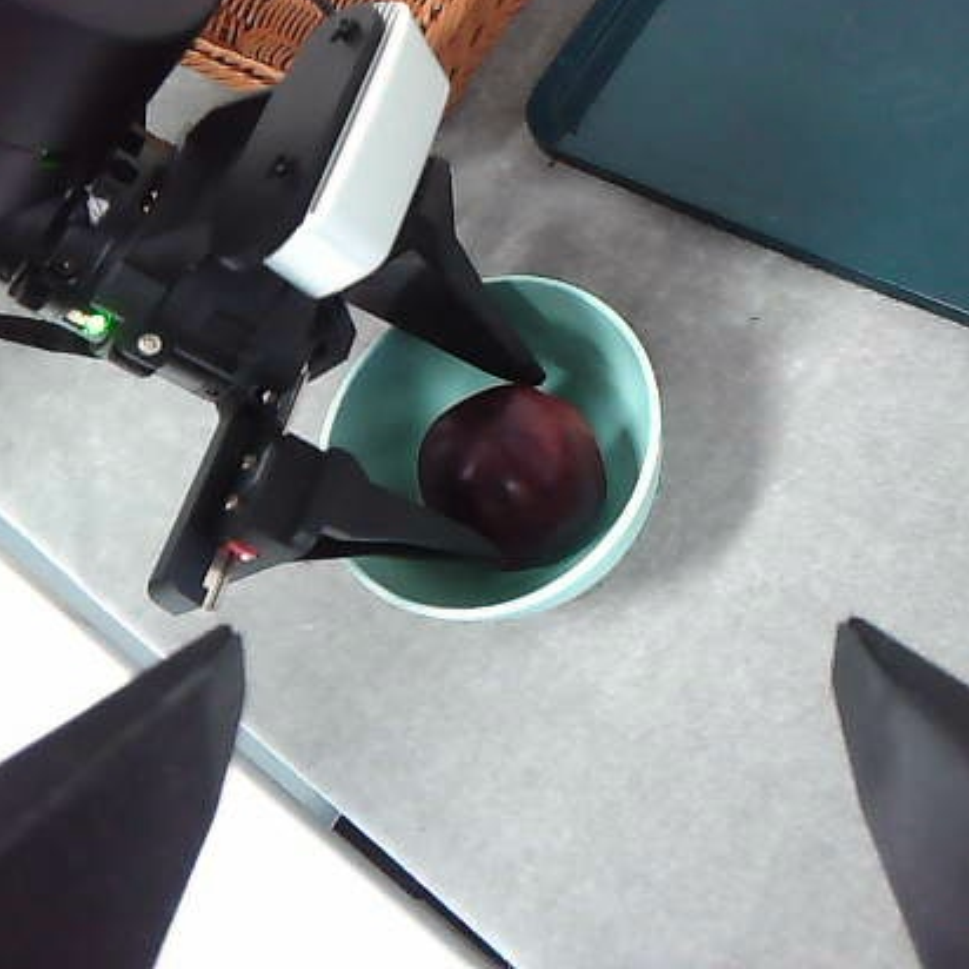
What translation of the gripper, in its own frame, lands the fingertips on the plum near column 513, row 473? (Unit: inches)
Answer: The gripper should go 0.3 in left, 2.7 in down and 7.8 in forward.
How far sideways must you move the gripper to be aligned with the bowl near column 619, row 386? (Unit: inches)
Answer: Should be 1.1 in right.
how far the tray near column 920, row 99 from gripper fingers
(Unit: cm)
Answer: That's about 34.3 cm.
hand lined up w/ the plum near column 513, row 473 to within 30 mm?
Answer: no
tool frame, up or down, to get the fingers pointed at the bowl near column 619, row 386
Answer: You'd move down.
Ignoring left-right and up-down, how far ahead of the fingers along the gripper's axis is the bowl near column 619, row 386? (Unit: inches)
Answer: 9.6 in from the fingertips.
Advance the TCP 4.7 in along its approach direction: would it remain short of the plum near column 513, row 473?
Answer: yes
